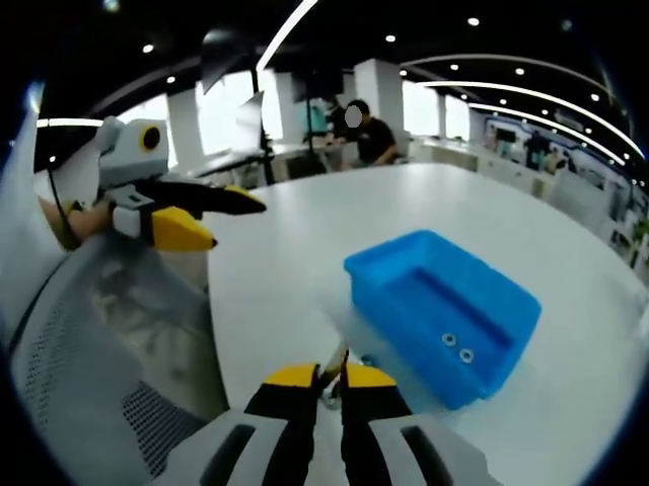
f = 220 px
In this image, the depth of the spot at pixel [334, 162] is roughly 2.21 meters.
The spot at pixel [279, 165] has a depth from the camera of 2.61 meters.
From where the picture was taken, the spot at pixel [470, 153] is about 2.17 meters away.
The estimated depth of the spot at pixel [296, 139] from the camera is 3.70 meters.
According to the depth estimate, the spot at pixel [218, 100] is 2.73 meters from the camera.
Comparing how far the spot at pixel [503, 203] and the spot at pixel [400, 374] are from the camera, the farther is the spot at pixel [503, 203].
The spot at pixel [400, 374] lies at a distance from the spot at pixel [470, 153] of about 3.13 meters.
